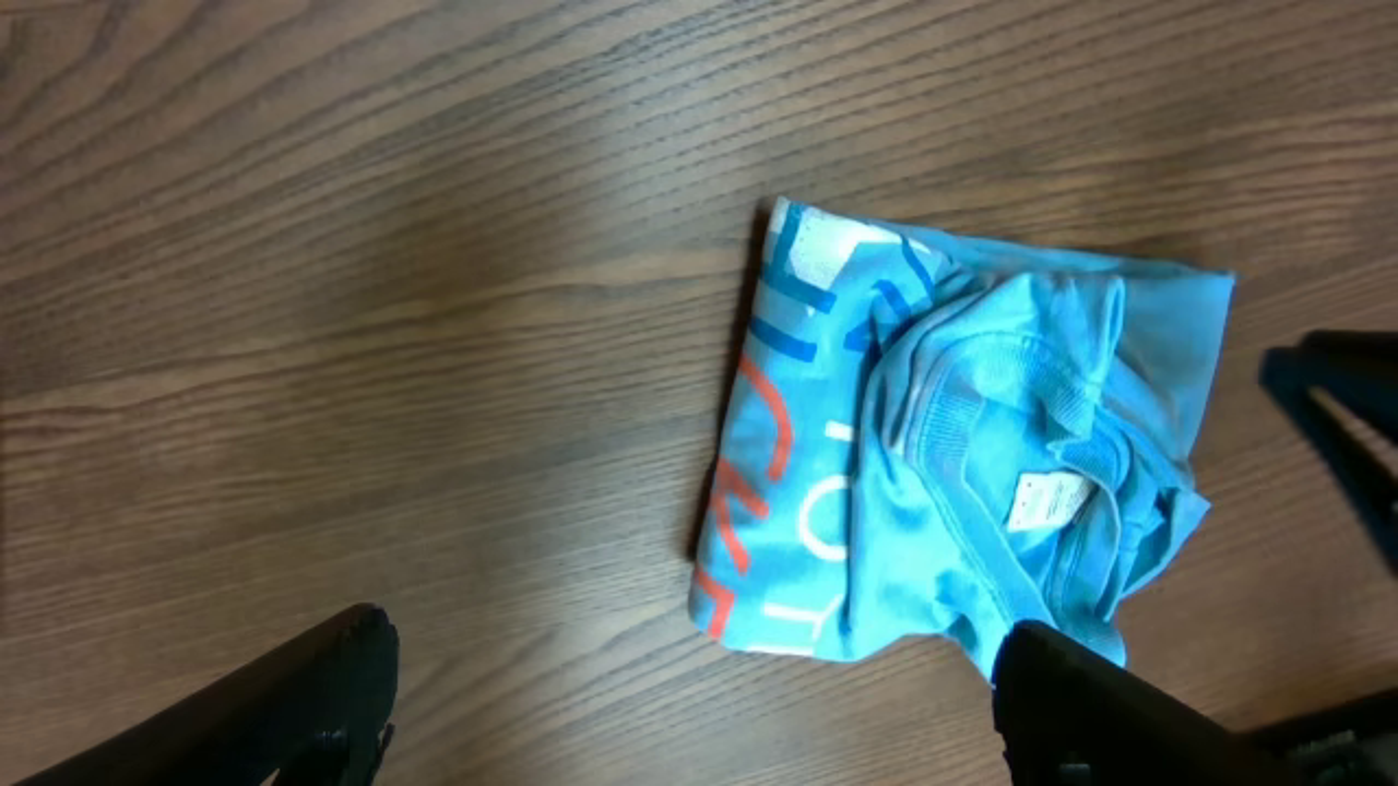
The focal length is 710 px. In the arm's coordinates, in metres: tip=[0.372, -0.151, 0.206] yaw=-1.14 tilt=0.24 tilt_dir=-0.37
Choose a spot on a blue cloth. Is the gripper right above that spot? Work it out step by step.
Blue cloth: pixel (953, 498)
Where the gripper would land: (610, 329)
Gap right in the image: about 0.140 m
Gap up in the image: about -0.067 m
Image right, in the arm's axes = (cos(yaw), sin(yaw)) = (cos(-1.14), sin(-1.14)) = (0.418, -0.909)
Image up, in the arm's axes = (-sin(yaw), cos(yaw)) = (0.909, 0.418)
Move = gap right * image right + gap up * image up = 0.140 * (0.418, -0.909) + (-0.067) * (0.909, 0.418) = (-0.002, -0.155) m
Goal = tip + move = (0.372, -0.151) + (-0.002, -0.155) = (0.370, -0.306) m
Distance to move = sqrt((-0.002)^2 + (-0.155)^2) = 0.155 m
Lined up (within 0.02 m)? 0.155 >= 0.02, so no
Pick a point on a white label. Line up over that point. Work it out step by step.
White label: pixel (1051, 492)
Where the gripper would land: (610, 329)
Gap right in the image: about 0.192 m
Gap up in the image: about -0.071 m
Image right, in the arm's axes = (cos(yaw), sin(yaw)) = (cos(-1.14), sin(-1.14)) = (0.418, -0.909)
Image up, in the arm's axes = (-sin(yaw), cos(yaw)) = (0.909, 0.418)
Move = gap right * image right + gap up * image up = 0.192 * (0.418, -0.909) + (-0.071) * (0.909, 0.418) = (0.016, -0.204) m
Goal = tip + move = (0.372, -0.151) + (0.016, -0.204) = (0.388, -0.355) m
Distance to move = sqrt(0.016^2 + (-0.204)^2) = 0.205 m
Lined up already (within 0.02 m)? 0.205 >= 0.02, so no
